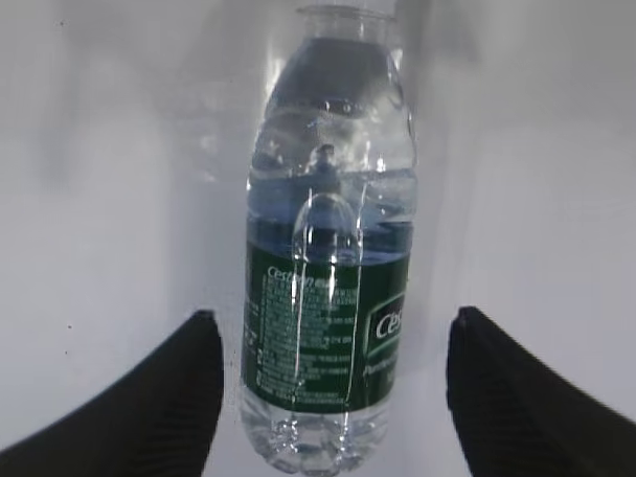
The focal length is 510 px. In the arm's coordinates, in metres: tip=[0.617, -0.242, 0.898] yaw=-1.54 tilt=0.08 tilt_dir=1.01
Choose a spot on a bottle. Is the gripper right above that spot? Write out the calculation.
Bottle: at (333, 179)
Where the gripper would land: (338, 244)
Error right in the picture ≈ -0.001 m
Error up in the picture ≈ 0.020 m
Picture right, in the arm's axes = (cos(yaw), sin(yaw)) = (cos(-1.54), sin(-1.54)) = (0.031, -1.000)
Picture up, in the arm's axes = (-sin(yaw), cos(yaw)) = (1.000, 0.031)
Move = error right * picture right + error up * picture up = -0.001 * (0.031, -1.000) + 0.020 * (1.000, 0.031) = (0.020, 0.002) m
Goal = tip + move = (0.617, -0.242) + (0.020, 0.002) = (0.637, -0.240) m
Length of the move = sqrt(0.020^2 + 0.002^2) = 0.02010 m
Lined up (within 0.02 m)? 0.02010 >= 0.02, so no
